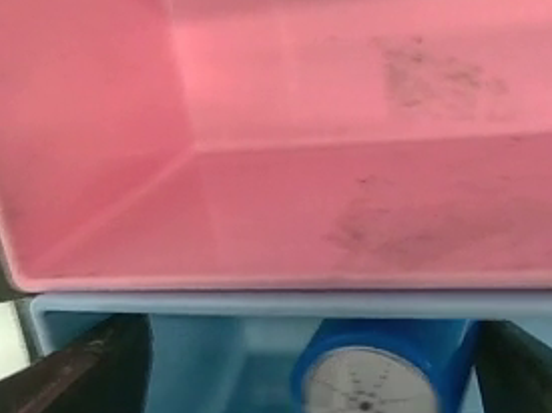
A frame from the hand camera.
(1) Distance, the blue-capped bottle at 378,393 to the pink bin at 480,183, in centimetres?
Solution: Just about 4.5 cm.
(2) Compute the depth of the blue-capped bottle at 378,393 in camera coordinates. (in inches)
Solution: About 4.6 in.
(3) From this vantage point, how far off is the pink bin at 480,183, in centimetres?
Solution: Its depth is about 13.9 cm.
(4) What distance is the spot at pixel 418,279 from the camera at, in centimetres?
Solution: Approximately 11.0 cm.
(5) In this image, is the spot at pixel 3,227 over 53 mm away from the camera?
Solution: Yes
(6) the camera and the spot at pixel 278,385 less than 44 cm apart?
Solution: Yes
